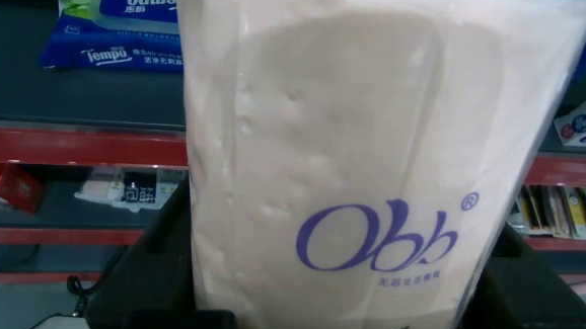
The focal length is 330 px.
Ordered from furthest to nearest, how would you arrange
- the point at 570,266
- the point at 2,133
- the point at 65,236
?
the point at 570,266 → the point at 65,236 → the point at 2,133

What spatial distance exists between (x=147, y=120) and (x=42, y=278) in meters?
0.960

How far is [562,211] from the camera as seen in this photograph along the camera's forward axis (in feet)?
2.641

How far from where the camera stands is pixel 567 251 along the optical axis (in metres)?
0.863

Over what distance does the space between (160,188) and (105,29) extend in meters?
0.418

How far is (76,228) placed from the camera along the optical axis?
2.149ft

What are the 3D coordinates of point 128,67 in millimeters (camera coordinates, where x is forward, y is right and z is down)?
(328, -164, -97)

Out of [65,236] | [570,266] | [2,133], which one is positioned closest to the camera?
[2,133]

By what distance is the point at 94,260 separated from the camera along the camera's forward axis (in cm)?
97.5

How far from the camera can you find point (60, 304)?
0.988 m

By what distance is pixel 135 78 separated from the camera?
0.330 m

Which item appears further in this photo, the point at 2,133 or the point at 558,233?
the point at 558,233

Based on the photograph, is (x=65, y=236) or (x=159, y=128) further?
(x=65, y=236)

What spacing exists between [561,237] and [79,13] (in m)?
1.029

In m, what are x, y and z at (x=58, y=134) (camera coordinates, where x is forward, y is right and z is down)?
(0.299, -0.214, -0.028)

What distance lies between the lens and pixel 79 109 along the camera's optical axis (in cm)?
30.7

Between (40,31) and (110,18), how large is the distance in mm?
97

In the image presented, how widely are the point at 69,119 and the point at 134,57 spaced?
0.083 metres

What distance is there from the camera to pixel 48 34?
336mm

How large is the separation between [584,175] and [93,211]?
810 millimetres

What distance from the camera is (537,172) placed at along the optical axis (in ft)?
1.258

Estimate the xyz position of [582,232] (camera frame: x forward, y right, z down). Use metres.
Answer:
(0.790, 0.704, 0.165)
